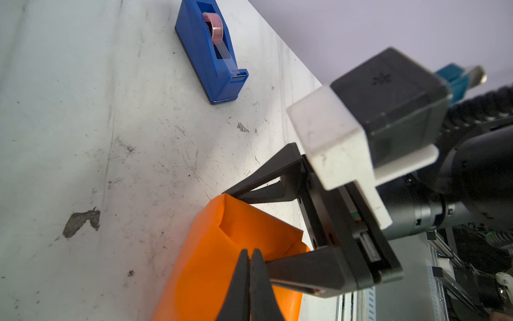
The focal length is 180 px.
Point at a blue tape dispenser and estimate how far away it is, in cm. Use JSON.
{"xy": [200, 27], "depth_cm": 28.2}
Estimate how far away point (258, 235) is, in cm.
15.3
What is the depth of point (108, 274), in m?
0.191
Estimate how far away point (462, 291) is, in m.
0.682
